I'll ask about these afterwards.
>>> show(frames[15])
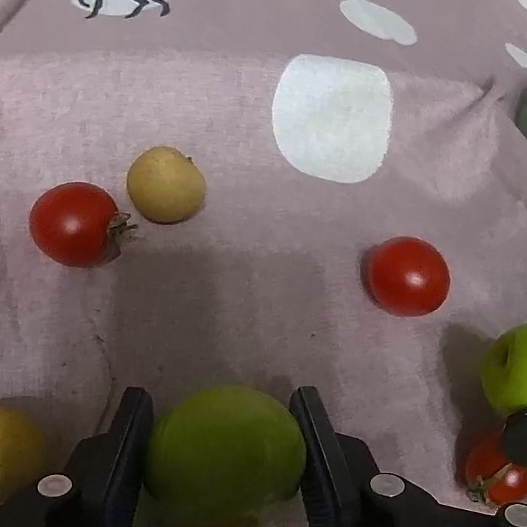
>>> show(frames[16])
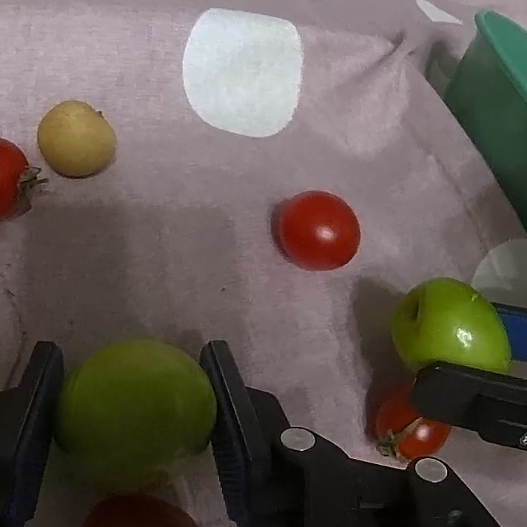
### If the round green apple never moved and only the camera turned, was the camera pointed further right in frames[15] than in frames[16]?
No.

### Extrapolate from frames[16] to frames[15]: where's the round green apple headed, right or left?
Right.

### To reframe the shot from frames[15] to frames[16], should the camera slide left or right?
Right.

